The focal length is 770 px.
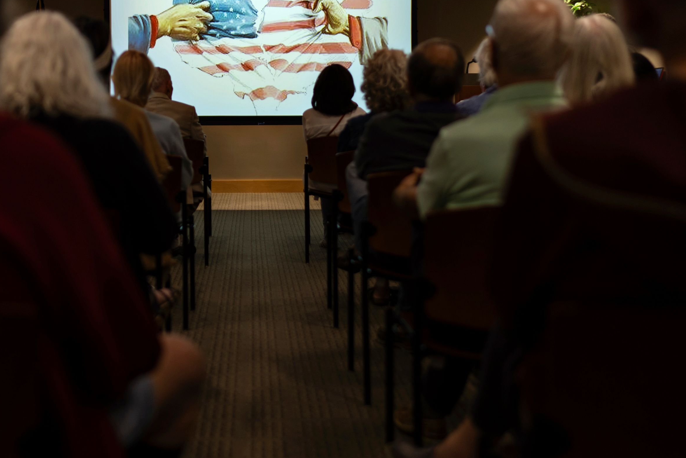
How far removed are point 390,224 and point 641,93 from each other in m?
1.75

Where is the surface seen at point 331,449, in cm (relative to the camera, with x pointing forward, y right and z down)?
(244, -4, 67)

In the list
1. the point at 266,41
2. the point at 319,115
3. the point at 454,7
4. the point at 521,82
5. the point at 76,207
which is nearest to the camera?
the point at 76,207

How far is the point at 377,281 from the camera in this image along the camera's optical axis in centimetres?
406

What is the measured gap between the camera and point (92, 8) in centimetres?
869

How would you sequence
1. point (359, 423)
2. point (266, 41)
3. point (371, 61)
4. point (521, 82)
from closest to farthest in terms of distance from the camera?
point (521, 82) → point (359, 423) → point (371, 61) → point (266, 41)

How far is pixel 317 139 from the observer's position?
14.0 feet

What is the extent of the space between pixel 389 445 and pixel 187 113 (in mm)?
3040

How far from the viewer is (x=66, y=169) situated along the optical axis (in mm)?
790

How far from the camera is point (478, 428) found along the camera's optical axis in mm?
1309

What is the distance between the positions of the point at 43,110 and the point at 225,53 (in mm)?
6098

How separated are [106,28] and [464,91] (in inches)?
217

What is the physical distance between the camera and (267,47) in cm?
769

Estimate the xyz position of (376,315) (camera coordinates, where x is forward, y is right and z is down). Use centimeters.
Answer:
(379, 15, 41)

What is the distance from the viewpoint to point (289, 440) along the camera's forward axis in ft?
8.19

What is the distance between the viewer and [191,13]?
7.56m

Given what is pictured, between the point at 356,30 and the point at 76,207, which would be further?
the point at 356,30

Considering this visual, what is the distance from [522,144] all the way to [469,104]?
9.05 ft

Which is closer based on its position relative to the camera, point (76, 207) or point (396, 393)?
point (76, 207)

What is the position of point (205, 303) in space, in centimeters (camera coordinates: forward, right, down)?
(400, -72, 39)

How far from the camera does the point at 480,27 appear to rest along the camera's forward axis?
927cm

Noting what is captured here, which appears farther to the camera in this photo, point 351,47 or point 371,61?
point 351,47

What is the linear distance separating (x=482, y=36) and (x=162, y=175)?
7.12 metres
